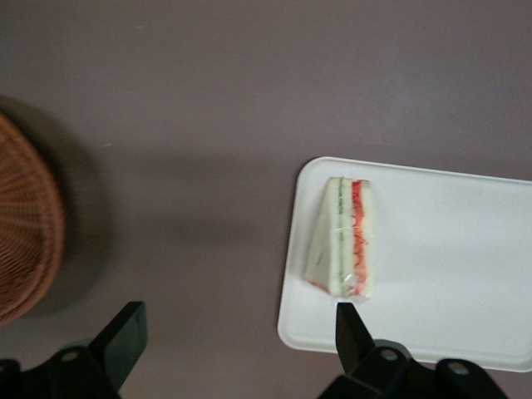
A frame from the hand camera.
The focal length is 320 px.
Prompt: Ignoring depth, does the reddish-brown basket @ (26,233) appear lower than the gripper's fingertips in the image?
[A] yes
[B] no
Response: B

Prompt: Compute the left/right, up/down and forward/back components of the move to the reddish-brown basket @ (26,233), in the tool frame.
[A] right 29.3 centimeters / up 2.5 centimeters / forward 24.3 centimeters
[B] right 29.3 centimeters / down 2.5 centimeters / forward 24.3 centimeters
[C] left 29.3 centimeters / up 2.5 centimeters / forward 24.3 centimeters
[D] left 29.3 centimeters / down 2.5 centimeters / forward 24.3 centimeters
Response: D

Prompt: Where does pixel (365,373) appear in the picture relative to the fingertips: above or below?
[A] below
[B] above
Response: A

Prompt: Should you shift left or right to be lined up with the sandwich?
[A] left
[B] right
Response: B

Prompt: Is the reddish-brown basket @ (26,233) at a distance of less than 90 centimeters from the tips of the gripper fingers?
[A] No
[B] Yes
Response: B

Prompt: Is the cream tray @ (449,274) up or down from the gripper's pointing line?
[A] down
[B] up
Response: A

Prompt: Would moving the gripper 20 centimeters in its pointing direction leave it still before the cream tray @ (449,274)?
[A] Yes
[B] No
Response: A

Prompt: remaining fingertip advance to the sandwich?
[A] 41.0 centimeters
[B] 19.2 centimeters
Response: B

